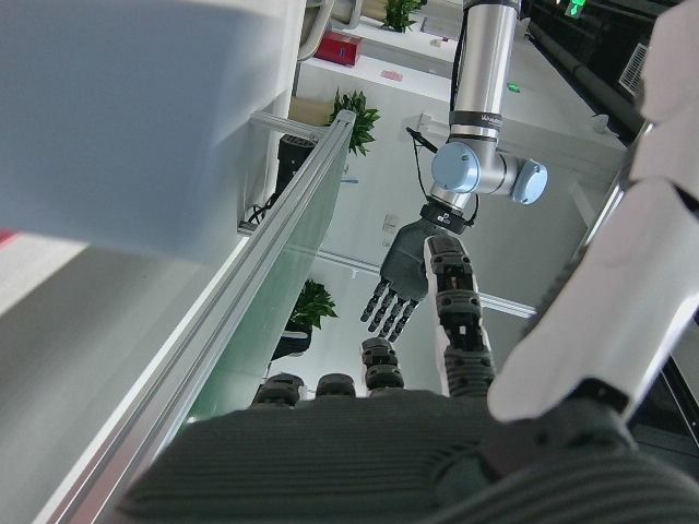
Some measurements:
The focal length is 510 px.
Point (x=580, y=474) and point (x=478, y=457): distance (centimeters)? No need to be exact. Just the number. 2
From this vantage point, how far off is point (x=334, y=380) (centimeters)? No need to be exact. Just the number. 20
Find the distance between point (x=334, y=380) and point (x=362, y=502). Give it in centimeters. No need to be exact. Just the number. 11
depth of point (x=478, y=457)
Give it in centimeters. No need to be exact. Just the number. 10
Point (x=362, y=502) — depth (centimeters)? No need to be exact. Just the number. 9
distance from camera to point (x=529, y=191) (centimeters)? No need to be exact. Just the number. 89
